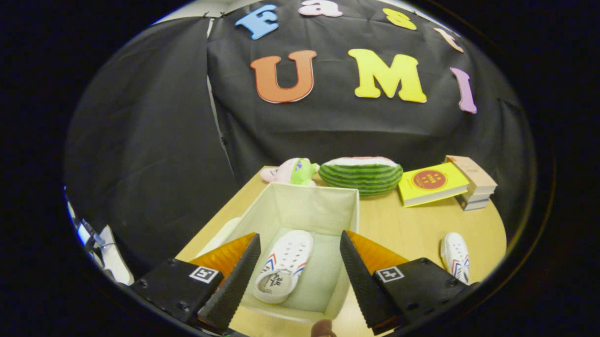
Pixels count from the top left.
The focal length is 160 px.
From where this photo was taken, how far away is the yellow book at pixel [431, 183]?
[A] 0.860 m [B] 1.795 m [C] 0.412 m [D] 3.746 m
C
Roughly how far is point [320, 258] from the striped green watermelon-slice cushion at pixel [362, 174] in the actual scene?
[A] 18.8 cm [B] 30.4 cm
B
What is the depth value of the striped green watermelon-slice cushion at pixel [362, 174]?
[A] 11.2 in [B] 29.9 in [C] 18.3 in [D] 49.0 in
C
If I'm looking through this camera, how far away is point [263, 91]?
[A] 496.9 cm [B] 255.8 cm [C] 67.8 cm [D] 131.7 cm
C
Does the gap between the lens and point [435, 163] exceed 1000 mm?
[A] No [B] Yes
A
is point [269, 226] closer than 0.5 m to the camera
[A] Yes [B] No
A
